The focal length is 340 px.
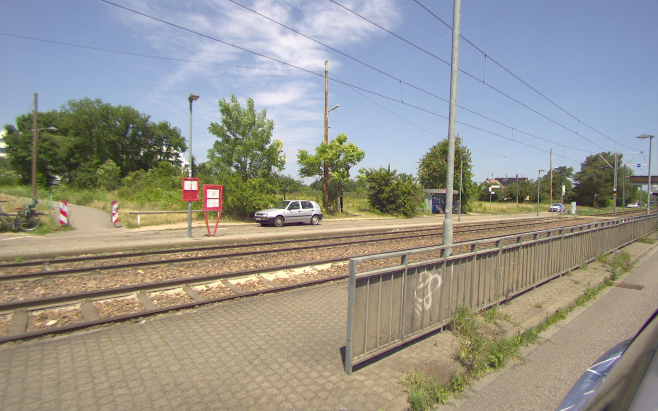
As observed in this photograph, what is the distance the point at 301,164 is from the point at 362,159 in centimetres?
486

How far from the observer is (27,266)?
732 cm

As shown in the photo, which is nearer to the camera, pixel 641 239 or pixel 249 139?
pixel 641 239

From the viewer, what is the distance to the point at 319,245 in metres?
10.7

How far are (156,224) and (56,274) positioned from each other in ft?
38.1

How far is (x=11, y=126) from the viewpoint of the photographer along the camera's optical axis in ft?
232

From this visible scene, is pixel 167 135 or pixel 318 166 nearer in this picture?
pixel 318 166

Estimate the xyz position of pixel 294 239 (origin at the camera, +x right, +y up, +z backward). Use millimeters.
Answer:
(-1050, -1285, -11849)

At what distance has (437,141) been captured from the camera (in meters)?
37.5

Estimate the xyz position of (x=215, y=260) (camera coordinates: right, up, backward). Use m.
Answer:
(-2.69, -1.39, -8.36)

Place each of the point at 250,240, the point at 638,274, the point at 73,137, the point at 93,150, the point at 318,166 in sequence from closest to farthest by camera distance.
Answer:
the point at 638,274, the point at 250,240, the point at 318,166, the point at 93,150, the point at 73,137

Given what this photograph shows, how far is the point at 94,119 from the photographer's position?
5034 centimetres

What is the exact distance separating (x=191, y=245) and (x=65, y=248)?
316cm

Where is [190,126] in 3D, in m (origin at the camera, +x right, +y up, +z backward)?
(-4.44, 2.40, -11.26)

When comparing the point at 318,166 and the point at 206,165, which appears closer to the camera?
the point at 206,165

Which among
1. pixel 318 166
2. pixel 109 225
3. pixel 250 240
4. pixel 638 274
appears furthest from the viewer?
pixel 318 166

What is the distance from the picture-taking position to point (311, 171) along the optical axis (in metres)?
26.8

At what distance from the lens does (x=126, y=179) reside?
152ft

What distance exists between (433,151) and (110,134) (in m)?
49.4

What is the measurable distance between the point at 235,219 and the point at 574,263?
16409mm

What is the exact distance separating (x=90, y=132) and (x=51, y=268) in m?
55.2

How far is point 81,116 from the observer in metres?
50.0

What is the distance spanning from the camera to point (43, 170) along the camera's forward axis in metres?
74.4
